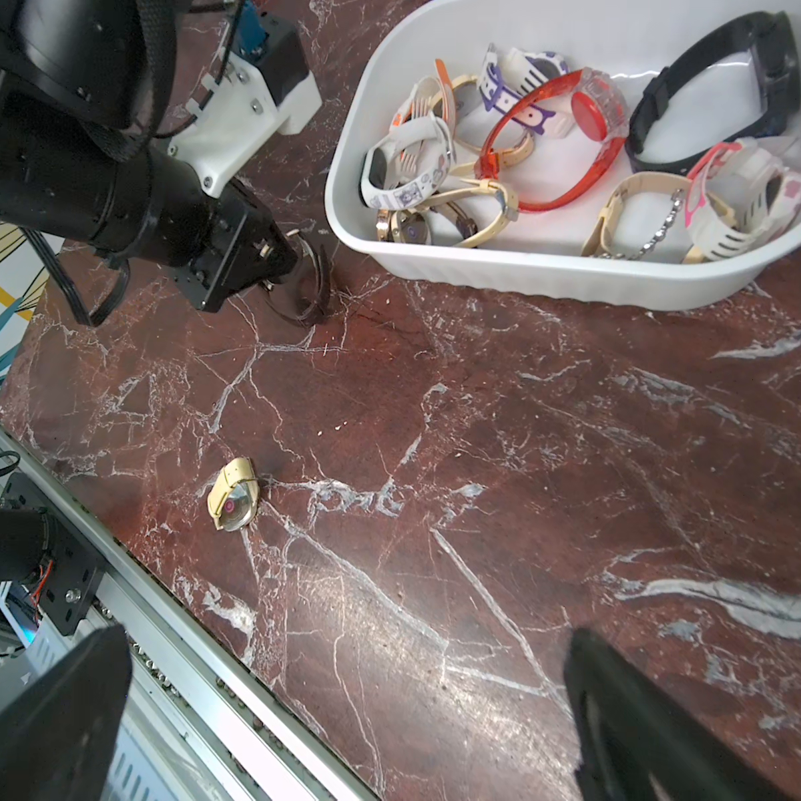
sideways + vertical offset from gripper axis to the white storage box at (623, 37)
The gripper should go 16.5 centimetres right and 14.4 centimetres up.
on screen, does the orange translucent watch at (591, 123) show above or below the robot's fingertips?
In the frame, the orange translucent watch at (591, 123) is above the robot's fingertips.
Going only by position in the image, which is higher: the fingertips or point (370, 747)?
In the image, the fingertips appear higher than point (370, 747).
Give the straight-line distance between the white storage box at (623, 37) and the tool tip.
About 34.0 centimetres.
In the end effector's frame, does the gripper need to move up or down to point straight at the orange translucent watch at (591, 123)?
Move the gripper up.
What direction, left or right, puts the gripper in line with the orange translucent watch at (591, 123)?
Right, as far as I can tell.
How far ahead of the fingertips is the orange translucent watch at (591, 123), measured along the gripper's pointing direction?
22.8 centimetres forward.
